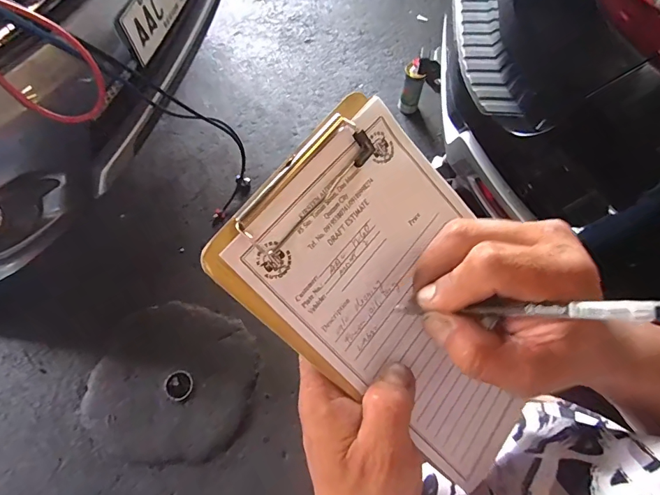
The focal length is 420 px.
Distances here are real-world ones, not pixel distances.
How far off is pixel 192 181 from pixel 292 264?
1.71 metres

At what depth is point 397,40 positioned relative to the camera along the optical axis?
2.08m

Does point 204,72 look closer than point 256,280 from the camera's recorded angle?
No

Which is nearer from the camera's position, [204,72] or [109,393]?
[109,393]

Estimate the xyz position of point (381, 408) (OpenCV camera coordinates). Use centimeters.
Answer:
(2.6, 8.2, 21.6)

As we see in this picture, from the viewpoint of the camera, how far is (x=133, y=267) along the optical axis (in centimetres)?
161.9

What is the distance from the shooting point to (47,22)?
0.79 m

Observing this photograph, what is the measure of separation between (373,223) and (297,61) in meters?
2.00

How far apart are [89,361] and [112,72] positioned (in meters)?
0.98

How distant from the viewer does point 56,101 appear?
2.918 ft

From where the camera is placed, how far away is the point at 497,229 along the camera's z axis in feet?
0.71

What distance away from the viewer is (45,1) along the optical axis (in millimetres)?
841

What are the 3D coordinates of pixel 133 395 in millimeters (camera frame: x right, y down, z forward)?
(-660, 497, 1427)

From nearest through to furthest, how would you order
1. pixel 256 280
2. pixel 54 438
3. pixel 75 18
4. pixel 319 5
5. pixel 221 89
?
pixel 256 280 → pixel 75 18 → pixel 54 438 → pixel 221 89 → pixel 319 5

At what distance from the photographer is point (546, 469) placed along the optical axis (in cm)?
25.2

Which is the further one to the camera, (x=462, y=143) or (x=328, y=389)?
(x=462, y=143)

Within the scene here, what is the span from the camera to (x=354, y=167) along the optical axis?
0.815 ft

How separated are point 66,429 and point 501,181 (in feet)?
4.87

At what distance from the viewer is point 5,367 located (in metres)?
1.42

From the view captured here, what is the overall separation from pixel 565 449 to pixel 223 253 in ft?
0.77

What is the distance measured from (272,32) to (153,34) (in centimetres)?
121.7

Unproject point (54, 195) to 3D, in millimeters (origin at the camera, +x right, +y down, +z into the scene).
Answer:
(-669, -128, 1022)

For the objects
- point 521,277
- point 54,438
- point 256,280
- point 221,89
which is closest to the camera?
point 521,277
